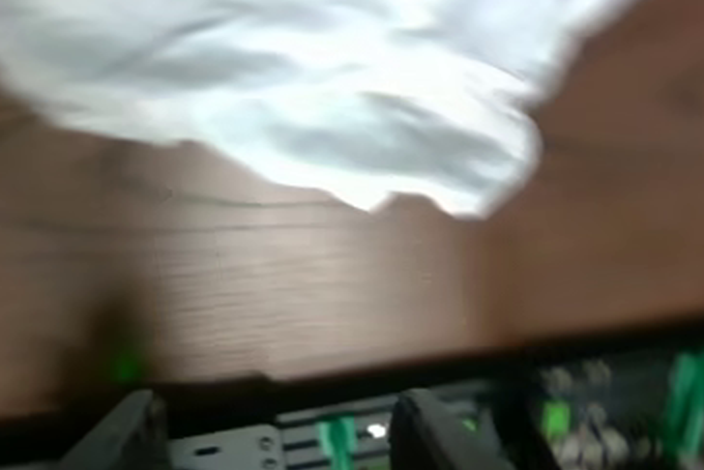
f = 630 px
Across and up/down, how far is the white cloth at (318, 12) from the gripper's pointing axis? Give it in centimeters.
right: 1.7 centimetres, up: 2.3 centimetres
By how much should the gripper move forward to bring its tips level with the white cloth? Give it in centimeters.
22.6 centimetres
